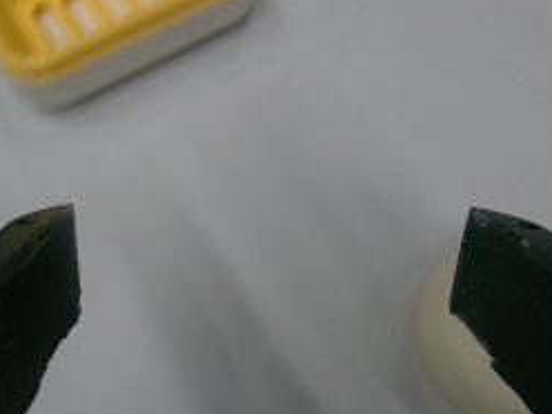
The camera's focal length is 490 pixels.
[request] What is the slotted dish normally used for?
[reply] Holding and draining soap.
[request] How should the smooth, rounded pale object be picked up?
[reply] Center the jaws on both sides of it and close gently so it doesn't slip or roll away.
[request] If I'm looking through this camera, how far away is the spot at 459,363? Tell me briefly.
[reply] Roughly 190 millimeters from the viewpoint.
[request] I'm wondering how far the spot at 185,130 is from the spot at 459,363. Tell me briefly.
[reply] Close to 152 millimeters.
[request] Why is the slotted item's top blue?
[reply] It's yellow, not blue.
